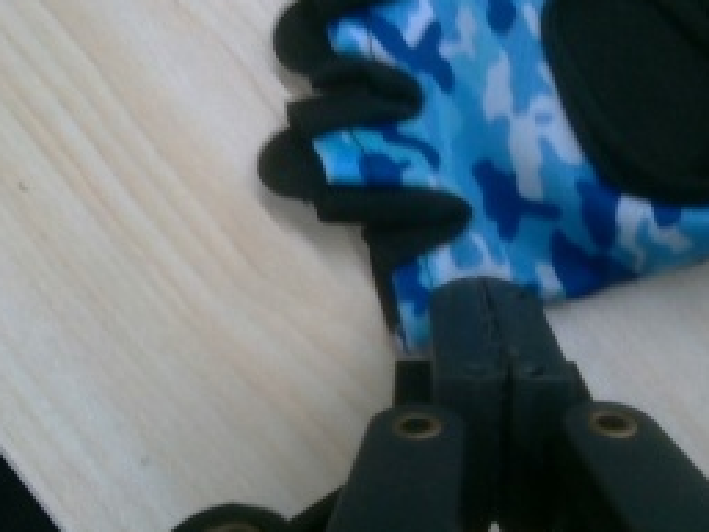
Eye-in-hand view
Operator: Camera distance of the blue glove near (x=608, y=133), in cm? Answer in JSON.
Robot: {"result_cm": 10.3}
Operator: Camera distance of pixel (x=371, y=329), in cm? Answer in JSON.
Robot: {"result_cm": 11.3}
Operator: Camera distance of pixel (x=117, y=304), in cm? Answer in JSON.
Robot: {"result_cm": 11.4}
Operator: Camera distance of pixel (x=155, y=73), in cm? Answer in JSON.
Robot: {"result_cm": 12.3}
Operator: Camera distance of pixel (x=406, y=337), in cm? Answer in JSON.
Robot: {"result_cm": 10.4}
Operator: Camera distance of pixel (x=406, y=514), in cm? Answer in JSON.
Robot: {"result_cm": 6.0}
